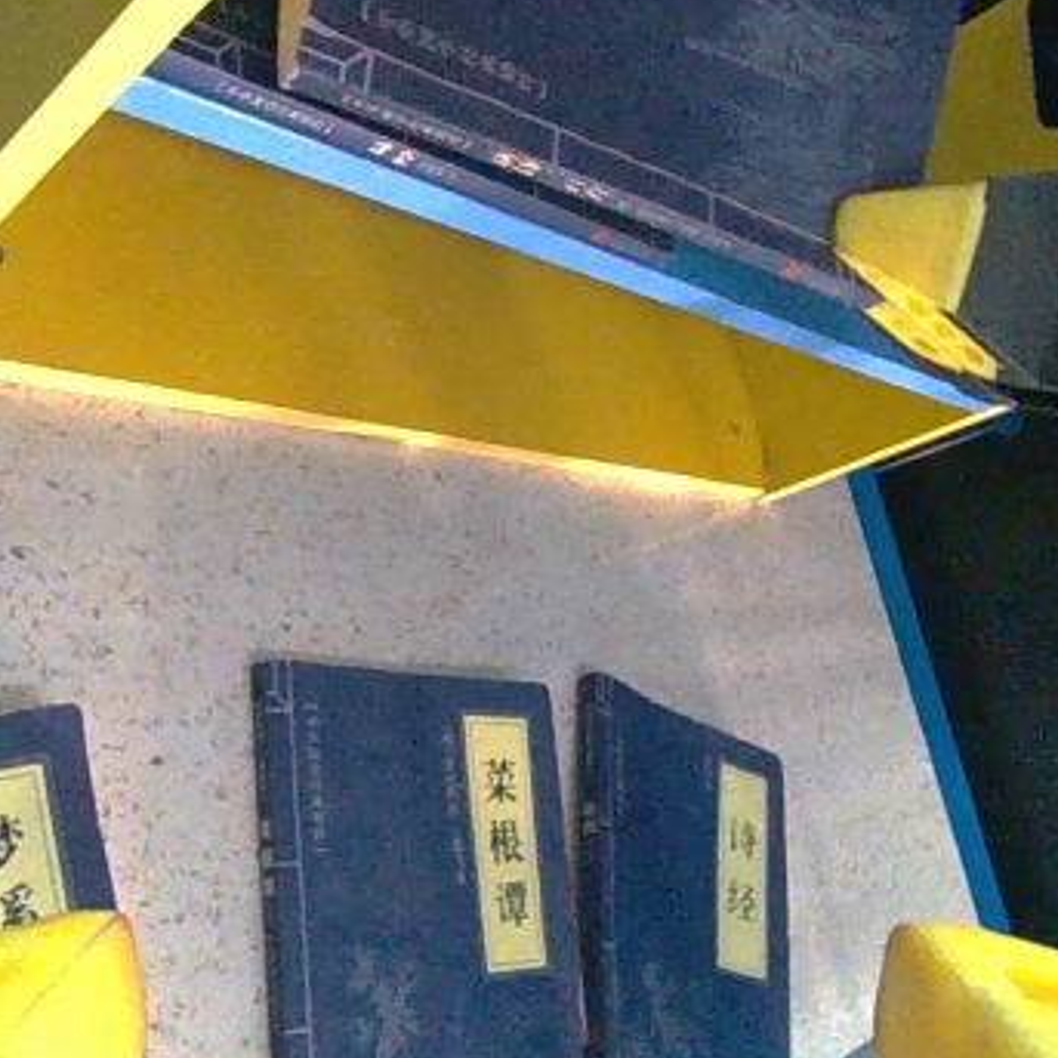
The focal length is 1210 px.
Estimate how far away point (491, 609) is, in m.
0.50
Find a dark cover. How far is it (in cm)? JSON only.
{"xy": [670, 35], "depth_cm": 29.4}
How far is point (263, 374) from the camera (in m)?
0.43
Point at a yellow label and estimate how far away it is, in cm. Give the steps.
Location: (495, 741)
Endpoints: (495, 718), (515, 970)
Size in the image = √((515 - 495)² + (970 - 718)²) = 253 px
Actual size ≈ 9.1 cm
Depth = focal length × actual size / size in the image = 1210 × 9.1 / 253 = 43.5 cm
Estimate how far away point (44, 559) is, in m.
0.36
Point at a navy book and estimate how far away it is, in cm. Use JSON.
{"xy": [417, 874], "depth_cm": 41.0}
